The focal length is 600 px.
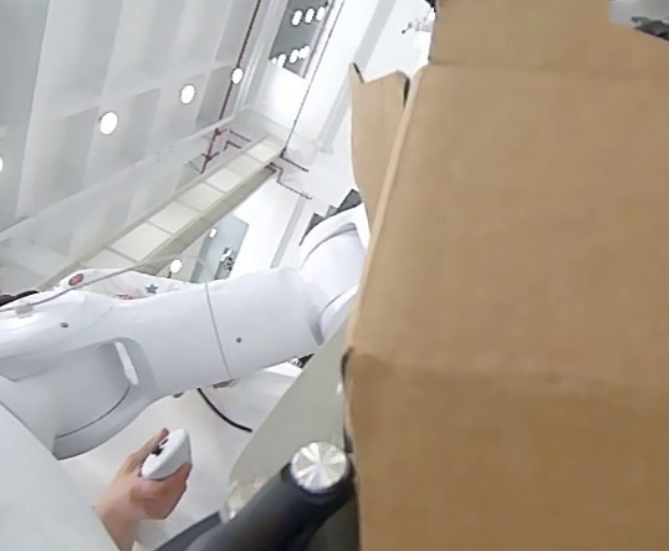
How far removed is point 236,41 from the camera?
6950 mm

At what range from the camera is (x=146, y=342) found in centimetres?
52.8

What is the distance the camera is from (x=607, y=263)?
7.0cm

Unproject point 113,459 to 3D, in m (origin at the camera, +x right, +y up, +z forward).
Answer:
(-0.312, -0.259, 0.869)

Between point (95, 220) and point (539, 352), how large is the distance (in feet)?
22.756

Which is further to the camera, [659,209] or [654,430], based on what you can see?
[659,209]

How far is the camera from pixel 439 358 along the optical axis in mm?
59

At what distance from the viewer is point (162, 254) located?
6519 mm

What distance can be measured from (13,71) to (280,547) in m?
5.610

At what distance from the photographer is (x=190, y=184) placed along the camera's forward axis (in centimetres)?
704.3

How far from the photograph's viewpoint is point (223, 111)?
7119mm

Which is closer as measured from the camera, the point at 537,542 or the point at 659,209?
the point at 537,542

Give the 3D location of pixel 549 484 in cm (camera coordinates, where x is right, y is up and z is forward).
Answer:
(2.1, -2.0, 5.4)

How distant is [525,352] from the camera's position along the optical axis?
5.9 centimetres

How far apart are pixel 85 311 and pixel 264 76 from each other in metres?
6.912

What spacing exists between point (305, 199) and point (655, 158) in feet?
21.215

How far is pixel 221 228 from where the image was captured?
21.933 feet

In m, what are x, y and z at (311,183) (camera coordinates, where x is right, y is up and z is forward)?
(-0.237, 1.014, 6.527)

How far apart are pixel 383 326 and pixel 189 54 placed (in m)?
7.026

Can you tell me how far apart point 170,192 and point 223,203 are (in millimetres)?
738
